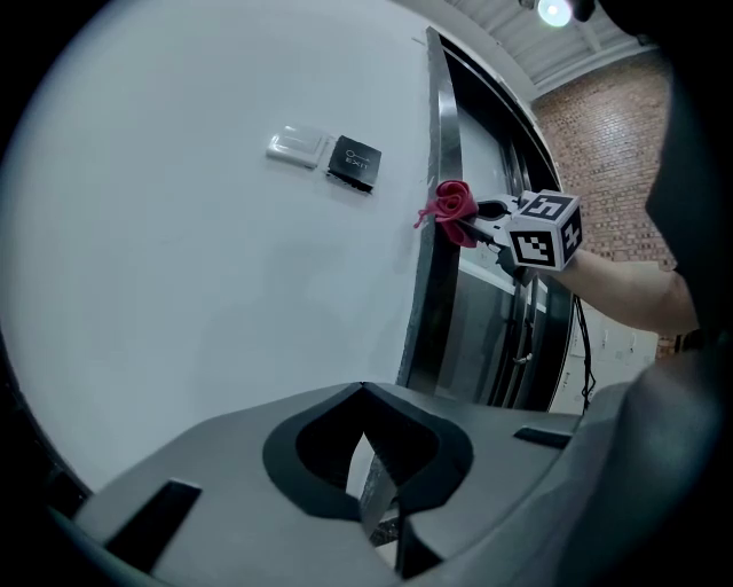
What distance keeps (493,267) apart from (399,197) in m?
0.704

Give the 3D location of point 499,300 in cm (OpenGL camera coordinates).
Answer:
(69.8, -5.8, -77.2)

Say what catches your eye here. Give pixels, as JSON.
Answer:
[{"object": "brick wall", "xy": [596, 150]}]

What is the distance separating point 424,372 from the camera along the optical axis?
274 millimetres

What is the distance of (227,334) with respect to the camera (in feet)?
0.648

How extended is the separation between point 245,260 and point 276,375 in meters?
0.168

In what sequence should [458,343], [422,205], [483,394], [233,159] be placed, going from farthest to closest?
1. [483,394]
2. [458,343]
3. [422,205]
4. [233,159]

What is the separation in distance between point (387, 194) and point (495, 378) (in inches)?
44.20

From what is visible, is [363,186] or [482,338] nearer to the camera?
[363,186]

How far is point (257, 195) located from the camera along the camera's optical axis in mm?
210

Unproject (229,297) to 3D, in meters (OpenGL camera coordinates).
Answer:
(-0.184, -0.011, -0.200)

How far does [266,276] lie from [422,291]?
24.2 cm

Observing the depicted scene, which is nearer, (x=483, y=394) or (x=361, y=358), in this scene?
(x=361, y=358)

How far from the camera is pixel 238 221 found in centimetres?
20.3

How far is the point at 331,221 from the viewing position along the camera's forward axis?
0.253m

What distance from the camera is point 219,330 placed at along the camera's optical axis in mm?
193

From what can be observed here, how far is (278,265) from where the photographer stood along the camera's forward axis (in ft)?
0.741

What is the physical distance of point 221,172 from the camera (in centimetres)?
18.6
